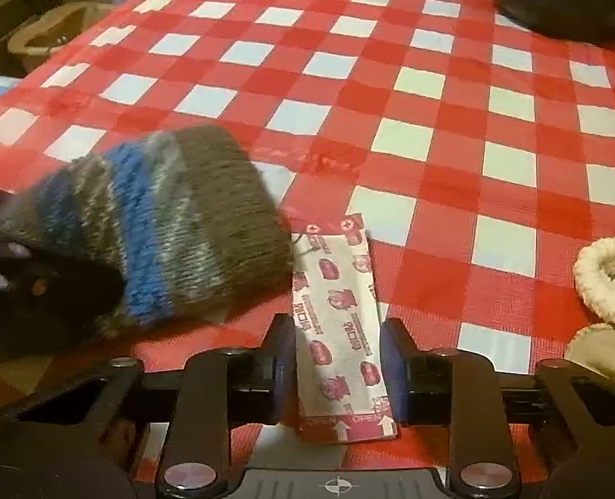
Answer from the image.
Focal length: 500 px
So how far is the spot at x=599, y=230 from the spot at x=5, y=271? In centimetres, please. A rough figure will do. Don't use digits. Twenty-three centimetres
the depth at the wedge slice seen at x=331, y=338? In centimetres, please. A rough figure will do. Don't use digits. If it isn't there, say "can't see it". can't see it
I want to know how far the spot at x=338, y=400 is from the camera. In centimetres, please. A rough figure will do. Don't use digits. Fourteen centimetres
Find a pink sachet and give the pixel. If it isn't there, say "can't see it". x=339, y=317
